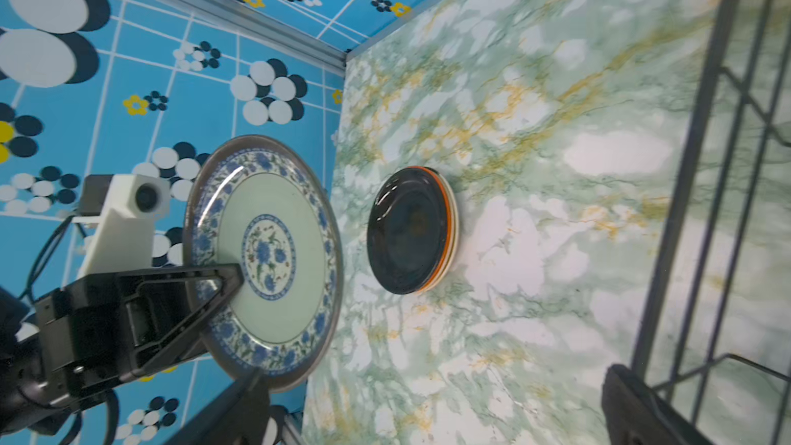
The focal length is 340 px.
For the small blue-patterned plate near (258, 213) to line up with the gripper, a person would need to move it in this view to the right.
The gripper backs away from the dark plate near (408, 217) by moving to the right.
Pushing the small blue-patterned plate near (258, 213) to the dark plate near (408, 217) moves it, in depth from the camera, farther
